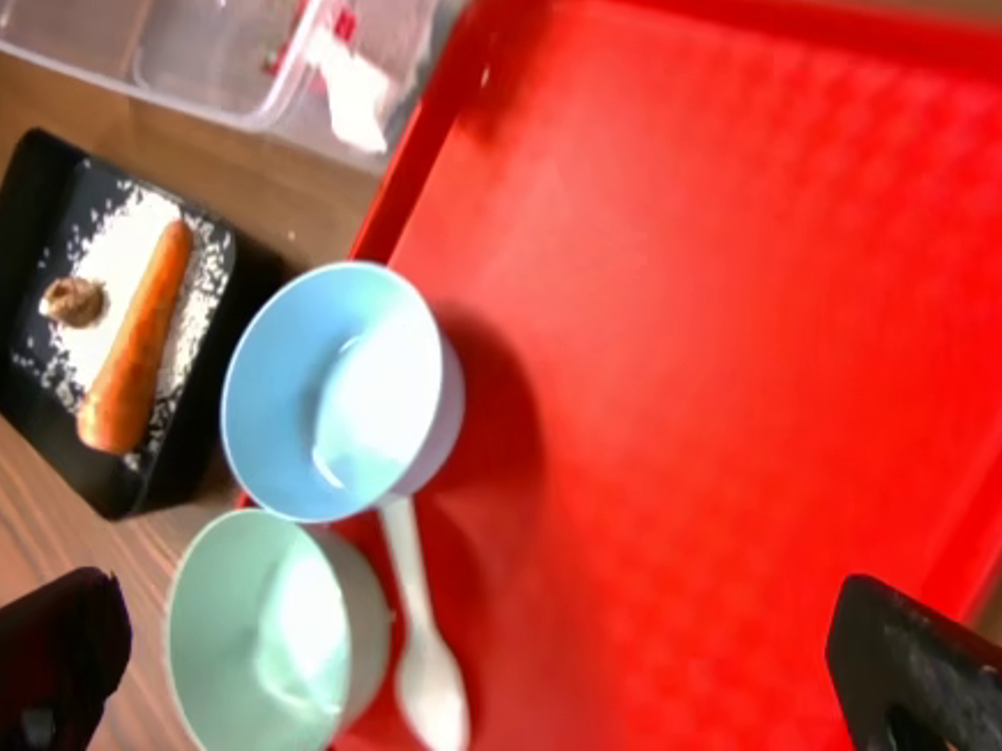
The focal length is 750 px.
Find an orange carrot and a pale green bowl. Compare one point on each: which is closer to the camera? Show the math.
Orange carrot: at (123, 392), depth ≈ 44.8 cm
Pale green bowl: at (277, 609), depth ≈ 39.4 cm
Compare the depths: 39.4 < 44.8
Closer to the camera: pale green bowl
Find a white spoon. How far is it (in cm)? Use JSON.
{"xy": [429, 683], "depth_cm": 34.0}
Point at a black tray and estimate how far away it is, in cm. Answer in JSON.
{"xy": [61, 185], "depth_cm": 56.4}
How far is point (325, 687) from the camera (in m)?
0.370
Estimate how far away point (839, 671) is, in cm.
9.3
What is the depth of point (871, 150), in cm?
28.2
